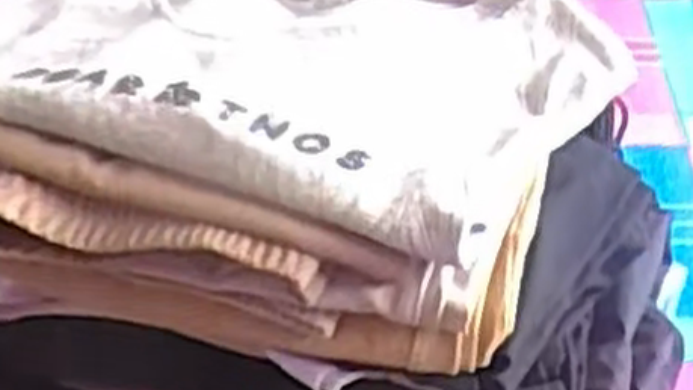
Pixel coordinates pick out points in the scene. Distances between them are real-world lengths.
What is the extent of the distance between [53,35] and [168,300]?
15.7 centimetres

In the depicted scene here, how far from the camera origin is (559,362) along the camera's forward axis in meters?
0.596

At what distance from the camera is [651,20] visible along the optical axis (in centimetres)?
104.7

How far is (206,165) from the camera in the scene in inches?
21.03

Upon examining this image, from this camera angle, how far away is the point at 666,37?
1030 mm

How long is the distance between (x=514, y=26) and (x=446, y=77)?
5.0 centimetres

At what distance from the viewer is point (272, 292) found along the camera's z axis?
533mm

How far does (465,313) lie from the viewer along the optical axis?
1.683 ft

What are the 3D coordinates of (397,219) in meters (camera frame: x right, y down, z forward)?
(0.022, 0.011, 0.501)

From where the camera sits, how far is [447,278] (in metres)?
0.516

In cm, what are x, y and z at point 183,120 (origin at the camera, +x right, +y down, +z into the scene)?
(-7.1, -3.2, 53.5)

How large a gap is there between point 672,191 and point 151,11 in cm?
40.7

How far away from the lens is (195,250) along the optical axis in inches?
20.44

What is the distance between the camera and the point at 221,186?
20.95 inches

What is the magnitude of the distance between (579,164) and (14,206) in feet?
0.988

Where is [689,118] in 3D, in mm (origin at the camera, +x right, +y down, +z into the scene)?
(272, -61, 927)

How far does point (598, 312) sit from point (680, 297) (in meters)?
0.144
